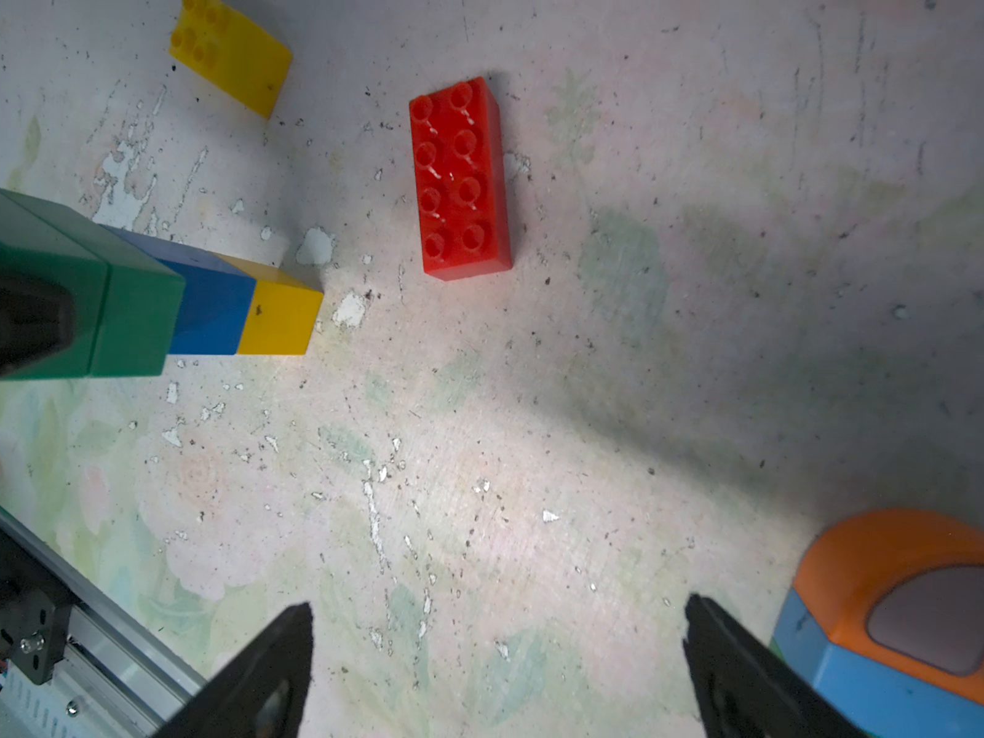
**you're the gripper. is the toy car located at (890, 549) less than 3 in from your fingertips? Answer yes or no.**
No.

